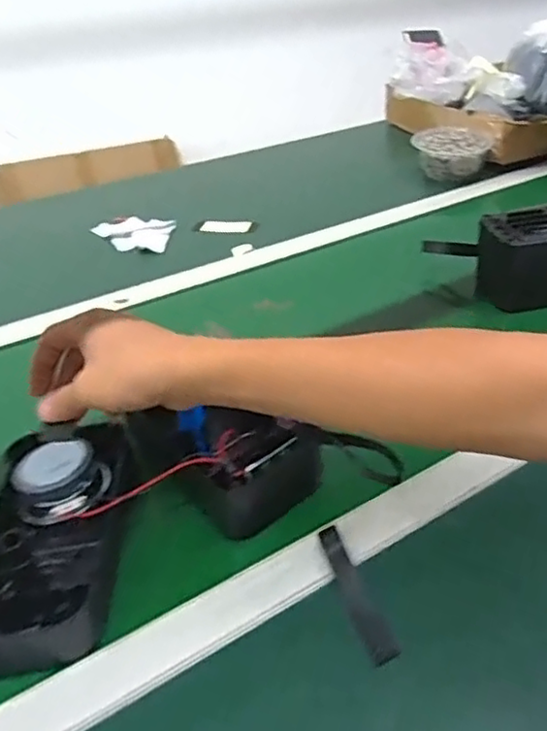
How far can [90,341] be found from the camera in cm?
45.9

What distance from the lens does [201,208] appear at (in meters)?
1.186

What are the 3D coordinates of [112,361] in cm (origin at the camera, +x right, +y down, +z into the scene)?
(-10.0, -0.7, 43.6)

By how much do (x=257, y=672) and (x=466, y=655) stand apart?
129 millimetres

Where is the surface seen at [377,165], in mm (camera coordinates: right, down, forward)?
(213, -412, 1242)

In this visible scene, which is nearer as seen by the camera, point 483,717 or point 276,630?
point 483,717

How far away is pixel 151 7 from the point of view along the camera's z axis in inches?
84.35

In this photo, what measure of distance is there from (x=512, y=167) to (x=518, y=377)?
30.18 inches

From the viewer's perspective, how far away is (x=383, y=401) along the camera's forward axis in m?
0.393

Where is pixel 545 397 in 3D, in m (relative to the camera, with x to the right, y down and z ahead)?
(0.152, 0.017, 0.346)

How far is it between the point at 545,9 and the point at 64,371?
104.16 inches

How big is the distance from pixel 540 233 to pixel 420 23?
2.085m

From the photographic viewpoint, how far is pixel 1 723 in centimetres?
43.8

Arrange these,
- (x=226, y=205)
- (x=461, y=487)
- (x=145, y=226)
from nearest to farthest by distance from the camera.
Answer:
(x=461, y=487) → (x=145, y=226) → (x=226, y=205)

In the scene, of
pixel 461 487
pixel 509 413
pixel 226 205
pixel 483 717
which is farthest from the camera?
pixel 226 205

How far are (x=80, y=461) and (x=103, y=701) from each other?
17.1 centimetres

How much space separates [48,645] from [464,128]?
92.9 cm

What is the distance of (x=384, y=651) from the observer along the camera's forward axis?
429 mm

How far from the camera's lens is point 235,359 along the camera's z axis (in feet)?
1.367

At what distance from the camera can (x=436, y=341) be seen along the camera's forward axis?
1.251 feet

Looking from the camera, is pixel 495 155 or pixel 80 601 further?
pixel 495 155

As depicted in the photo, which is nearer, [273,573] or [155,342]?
[155,342]

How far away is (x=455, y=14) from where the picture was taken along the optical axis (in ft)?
7.514
